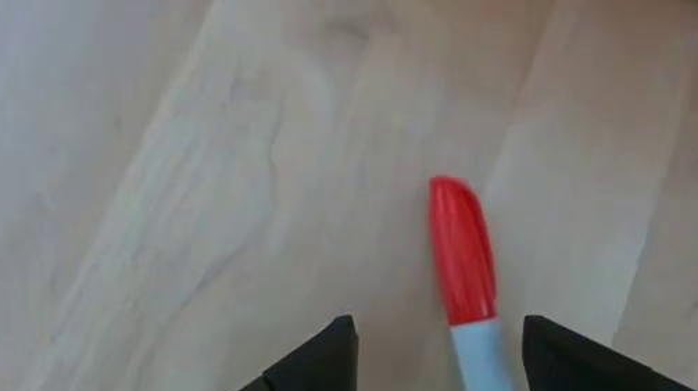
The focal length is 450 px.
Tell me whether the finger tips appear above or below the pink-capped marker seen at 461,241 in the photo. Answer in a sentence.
In the photo, the finger tips are below the pink-capped marker seen at 461,241.
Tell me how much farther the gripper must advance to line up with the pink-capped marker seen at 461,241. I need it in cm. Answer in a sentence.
To be level with the pink-capped marker seen at 461,241, the gripper must still advance 0.9 cm.
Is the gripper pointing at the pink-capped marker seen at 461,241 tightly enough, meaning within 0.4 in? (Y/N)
N.
